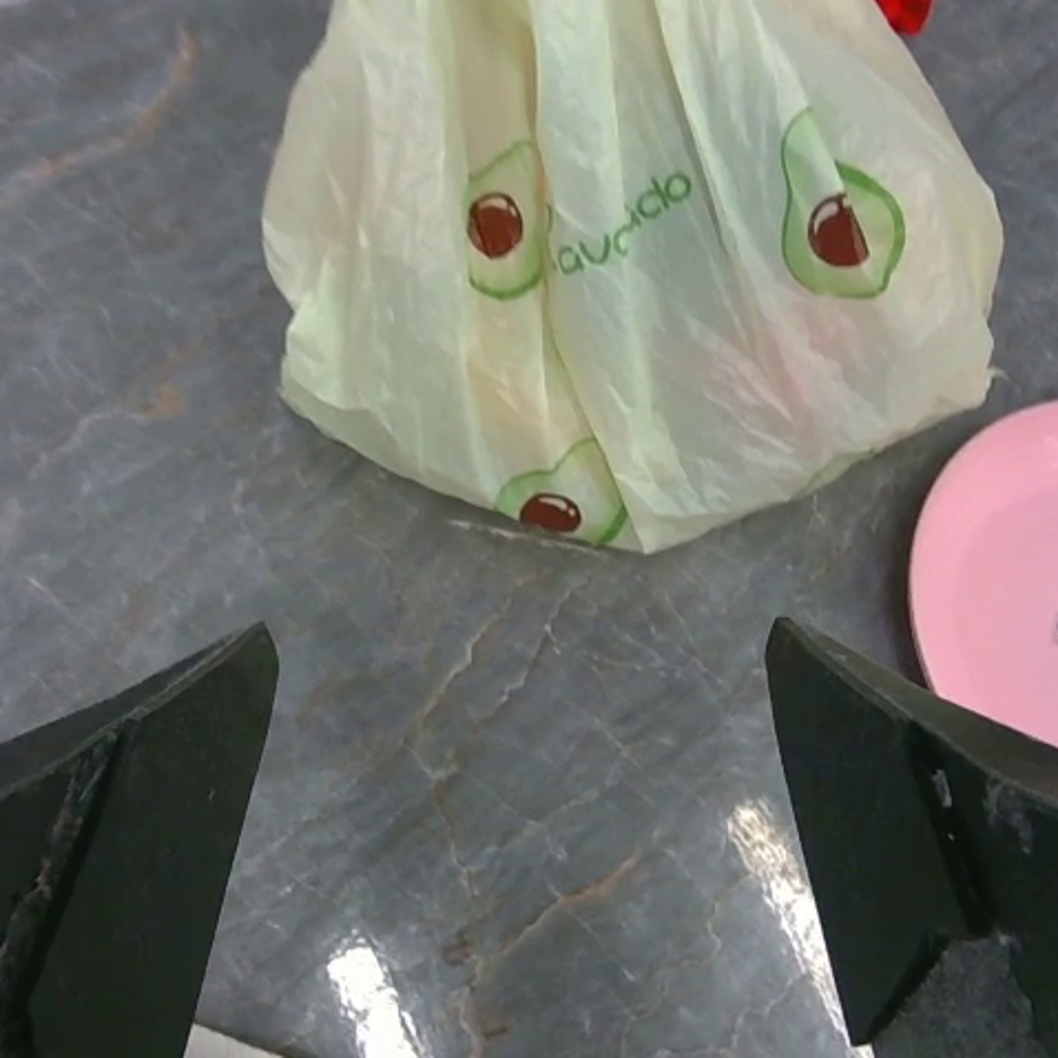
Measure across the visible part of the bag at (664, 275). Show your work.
Physical span ≈ 24.8 cm
Opposite edges: (273, 275), (994, 275)
Apparent span = 994 - 273 = 721 px
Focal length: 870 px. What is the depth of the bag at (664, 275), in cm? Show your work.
Depth = focal length * physical span / apparent span = 870 * 24.8 / 721 = 29.9 cm
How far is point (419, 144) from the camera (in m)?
0.267
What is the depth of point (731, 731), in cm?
33.4
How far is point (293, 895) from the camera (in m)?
0.305
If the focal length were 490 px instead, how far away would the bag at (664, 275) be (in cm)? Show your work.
Depth = focal length * physical span / apparent span = 490 * 24.8 / 721 = 16.9 cm
